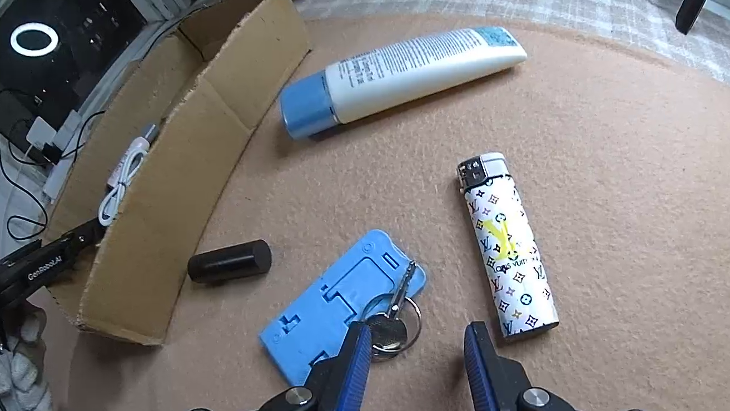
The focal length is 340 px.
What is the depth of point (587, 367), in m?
0.118
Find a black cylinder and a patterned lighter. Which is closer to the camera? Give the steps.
Black cylinder: pixel (229, 261), depth ≈ 15.7 cm
Patterned lighter: pixel (507, 246), depth ≈ 13.3 cm
Compare the depths: 13.3 < 15.7
Closer: patterned lighter
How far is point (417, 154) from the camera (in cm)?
17.3
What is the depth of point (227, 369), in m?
0.150
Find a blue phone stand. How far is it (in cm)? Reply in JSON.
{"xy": [326, 307], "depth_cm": 14.5}
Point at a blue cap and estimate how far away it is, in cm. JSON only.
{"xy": [309, 106], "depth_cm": 17.0}
